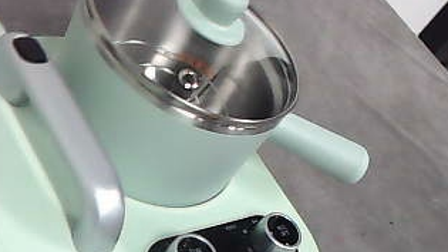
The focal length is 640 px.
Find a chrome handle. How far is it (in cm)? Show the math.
Position in the image: (19, 70)
Edges: (5, 35), (114, 245)
Apparent size = sqrt((114 - 5)^2 + (245 - 35)^2) = 237 px
Real size: about 13.7 cm
Depth = focal length * real size / apparent size = 640 * 13.7 / 237 = 37.0 cm
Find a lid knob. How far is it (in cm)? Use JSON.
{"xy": [212, 7], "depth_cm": 40.4}
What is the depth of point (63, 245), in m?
0.346
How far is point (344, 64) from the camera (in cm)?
84.0
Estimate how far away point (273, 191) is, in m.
0.520
